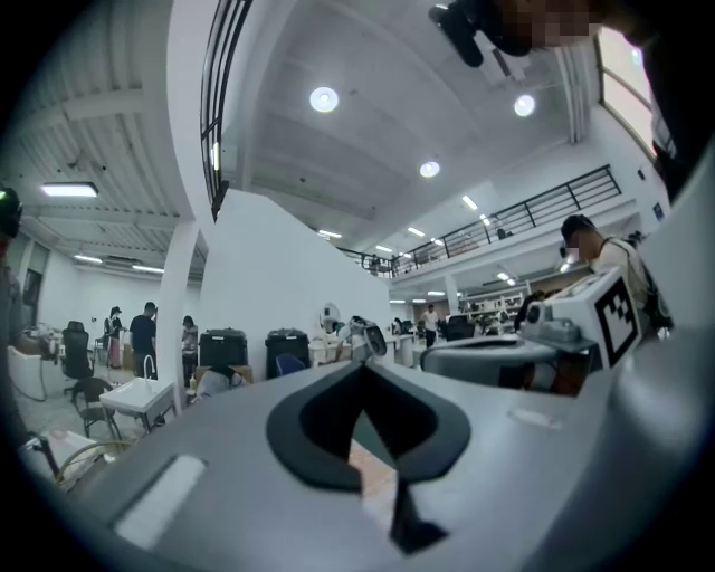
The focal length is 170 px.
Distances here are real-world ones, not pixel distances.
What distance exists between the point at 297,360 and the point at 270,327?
3.350 ft

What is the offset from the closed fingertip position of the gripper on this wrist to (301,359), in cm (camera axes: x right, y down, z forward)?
(-74.8, 101.8, 192.8)

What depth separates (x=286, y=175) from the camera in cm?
513.0

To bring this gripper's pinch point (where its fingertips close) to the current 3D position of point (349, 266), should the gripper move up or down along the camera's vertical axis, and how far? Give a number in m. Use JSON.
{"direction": "up", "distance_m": 0.326}

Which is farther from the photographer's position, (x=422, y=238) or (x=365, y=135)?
(x=422, y=238)

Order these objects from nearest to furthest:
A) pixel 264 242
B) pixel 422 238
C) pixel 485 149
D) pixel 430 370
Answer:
pixel 430 370, pixel 264 242, pixel 485 149, pixel 422 238

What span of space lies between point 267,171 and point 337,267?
447.2 centimetres

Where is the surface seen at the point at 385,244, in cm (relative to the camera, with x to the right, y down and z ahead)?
(152.7, -181.7, 876.5)

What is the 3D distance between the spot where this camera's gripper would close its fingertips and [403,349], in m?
4.087

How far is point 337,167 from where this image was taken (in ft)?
16.463

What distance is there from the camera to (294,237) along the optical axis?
3218 millimetres

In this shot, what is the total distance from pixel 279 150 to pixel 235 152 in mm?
1373

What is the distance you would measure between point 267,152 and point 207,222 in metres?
3.773

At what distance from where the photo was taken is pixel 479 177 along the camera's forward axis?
4.048 metres

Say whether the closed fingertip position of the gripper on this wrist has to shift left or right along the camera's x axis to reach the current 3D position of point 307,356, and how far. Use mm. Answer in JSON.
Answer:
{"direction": "left", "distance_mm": 684}

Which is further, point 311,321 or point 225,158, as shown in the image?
point 225,158

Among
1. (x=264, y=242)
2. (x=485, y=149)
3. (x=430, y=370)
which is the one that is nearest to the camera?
(x=430, y=370)

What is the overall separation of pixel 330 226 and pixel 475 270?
6441 millimetres

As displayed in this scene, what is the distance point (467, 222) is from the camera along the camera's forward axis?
709.4 cm

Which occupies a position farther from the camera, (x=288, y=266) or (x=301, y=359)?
(x=288, y=266)

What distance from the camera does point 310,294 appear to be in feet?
10.289

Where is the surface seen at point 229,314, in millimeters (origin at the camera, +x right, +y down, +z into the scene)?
(-2014, 575, 2262)

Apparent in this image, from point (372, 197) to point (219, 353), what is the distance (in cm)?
678.9

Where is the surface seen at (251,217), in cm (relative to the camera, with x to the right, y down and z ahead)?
(-198.8, -115.3, 278.5)

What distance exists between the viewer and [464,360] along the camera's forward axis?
123mm

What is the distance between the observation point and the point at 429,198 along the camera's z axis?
18.077 ft

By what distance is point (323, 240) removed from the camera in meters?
3.600
